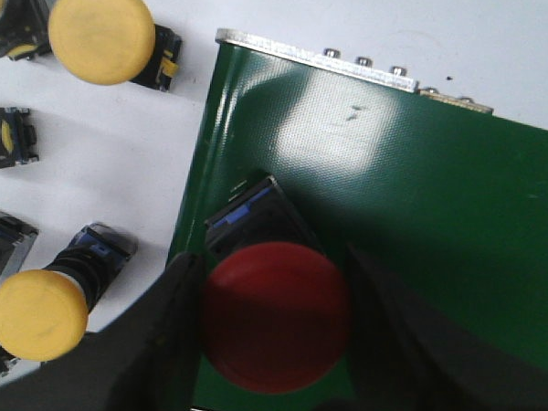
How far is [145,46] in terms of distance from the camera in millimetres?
166

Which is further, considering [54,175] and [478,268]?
[54,175]

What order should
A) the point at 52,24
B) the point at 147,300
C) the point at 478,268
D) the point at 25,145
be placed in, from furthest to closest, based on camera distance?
the point at 25,145 → the point at 478,268 → the point at 52,24 → the point at 147,300

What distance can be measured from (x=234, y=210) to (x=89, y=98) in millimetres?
131

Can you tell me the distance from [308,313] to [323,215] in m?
0.076

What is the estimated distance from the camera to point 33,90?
237mm

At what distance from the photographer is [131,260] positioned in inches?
10.13

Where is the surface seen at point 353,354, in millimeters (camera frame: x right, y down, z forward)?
(20, 38, 117)

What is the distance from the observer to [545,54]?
0.242 m

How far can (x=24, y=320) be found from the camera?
18.2cm

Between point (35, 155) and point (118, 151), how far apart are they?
0.042m

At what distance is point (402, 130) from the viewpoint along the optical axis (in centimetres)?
17.7

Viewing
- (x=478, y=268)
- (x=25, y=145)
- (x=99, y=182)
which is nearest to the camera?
(x=478, y=268)

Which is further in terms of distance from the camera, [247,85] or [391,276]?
[247,85]

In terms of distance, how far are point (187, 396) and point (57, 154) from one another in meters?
0.184

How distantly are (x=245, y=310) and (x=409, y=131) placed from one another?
0.348ft

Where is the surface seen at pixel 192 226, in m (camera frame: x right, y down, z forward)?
(-0.033, 0.009, 0.183)

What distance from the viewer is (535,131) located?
17.9 centimetres

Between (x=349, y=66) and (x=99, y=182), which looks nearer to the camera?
(x=349, y=66)

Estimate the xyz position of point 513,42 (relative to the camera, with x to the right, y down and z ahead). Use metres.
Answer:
(0.130, -0.088, 0.240)

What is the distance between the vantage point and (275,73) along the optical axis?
0.171 meters

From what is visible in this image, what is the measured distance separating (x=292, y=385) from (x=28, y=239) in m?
0.191

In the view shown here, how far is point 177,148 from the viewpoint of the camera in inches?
9.65
